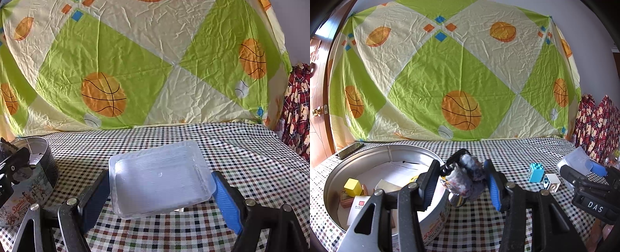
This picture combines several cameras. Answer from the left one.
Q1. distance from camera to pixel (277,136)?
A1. 37.7 cm

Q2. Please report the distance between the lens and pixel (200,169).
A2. 10.4 cm

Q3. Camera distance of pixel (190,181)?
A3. 9.9 cm

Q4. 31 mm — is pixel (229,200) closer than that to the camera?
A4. No

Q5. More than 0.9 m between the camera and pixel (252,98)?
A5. No

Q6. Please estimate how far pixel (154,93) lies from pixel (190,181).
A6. 39.1 cm

